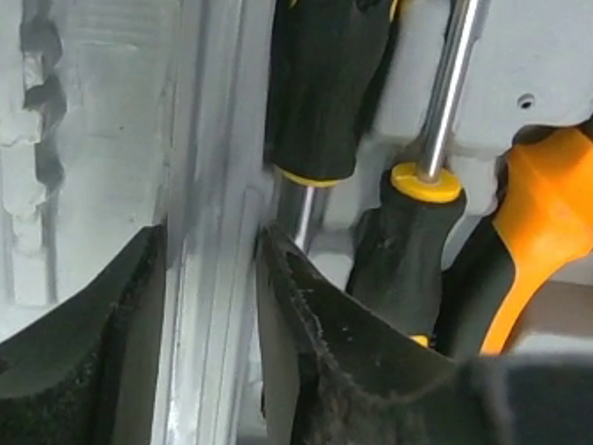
Question: What distance separates the spot at 57,230 from the camera?
Options: 20.8 inches | 11.4 inches | 37.6 inches | 6.3 inches
Answer: 6.3 inches

Question: What distance separates the spot at 29,385 from the camera?
Options: 2.5 inches | 3.8 inches
Answer: 2.5 inches

Question: What distance separates the spot at 34,152 from the camera?
Options: 8.8 inches | 21.1 inches | 5.6 inches | 13.6 inches
Answer: 5.6 inches

Question: What distance separates the spot at 69,209 from the camera?
Options: 11.7 inches | 22.1 inches | 6.2 inches
Answer: 6.2 inches

